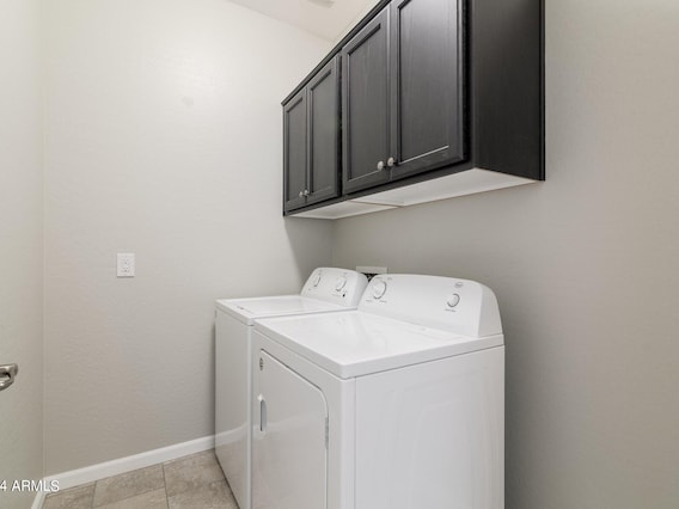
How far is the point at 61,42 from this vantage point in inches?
71.2

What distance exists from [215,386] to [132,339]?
55 centimetres

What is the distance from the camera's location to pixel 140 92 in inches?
77.9

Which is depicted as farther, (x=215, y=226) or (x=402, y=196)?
(x=215, y=226)

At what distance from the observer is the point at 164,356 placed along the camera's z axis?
6.74 ft

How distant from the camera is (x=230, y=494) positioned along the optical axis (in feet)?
5.69

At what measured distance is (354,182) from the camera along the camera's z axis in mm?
1535

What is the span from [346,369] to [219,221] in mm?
1642

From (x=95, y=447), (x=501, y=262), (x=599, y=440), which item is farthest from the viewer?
(x=95, y=447)

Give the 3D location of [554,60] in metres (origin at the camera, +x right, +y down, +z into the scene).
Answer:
(0.75, -0.68, 1.13)

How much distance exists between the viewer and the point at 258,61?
230 centimetres

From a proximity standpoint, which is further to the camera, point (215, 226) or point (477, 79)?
point (215, 226)

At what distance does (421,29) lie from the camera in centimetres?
117

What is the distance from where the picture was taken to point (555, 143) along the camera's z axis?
113 cm

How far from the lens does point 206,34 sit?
84.3 inches

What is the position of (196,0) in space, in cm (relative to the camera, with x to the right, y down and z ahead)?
(-87, -156, 211)

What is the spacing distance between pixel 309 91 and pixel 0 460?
6.69 feet

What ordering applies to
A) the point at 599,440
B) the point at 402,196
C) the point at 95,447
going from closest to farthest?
the point at 599,440 < the point at 402,196 < the point at 95,447

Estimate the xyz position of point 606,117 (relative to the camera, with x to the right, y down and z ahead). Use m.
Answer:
(0.82, -0.42, 0.99)

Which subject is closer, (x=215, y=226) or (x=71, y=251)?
(x=71, y=251)

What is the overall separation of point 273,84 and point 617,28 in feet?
6.41

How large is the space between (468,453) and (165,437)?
1816 millimetres

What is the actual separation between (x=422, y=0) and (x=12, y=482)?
2.26m
